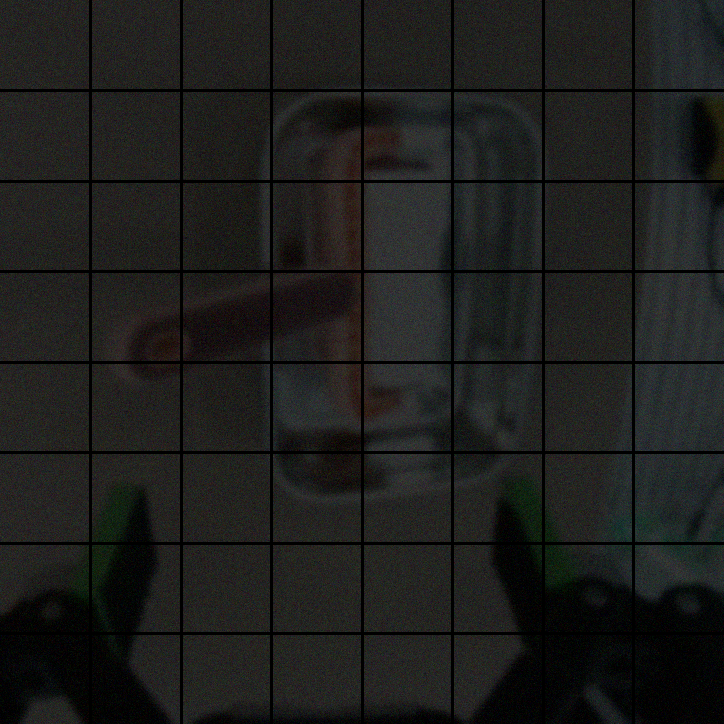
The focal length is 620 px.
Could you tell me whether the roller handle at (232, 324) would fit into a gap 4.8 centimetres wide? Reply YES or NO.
YES

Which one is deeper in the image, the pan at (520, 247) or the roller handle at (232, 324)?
The pan

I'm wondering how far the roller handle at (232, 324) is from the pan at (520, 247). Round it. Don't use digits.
Fifteen centimetres

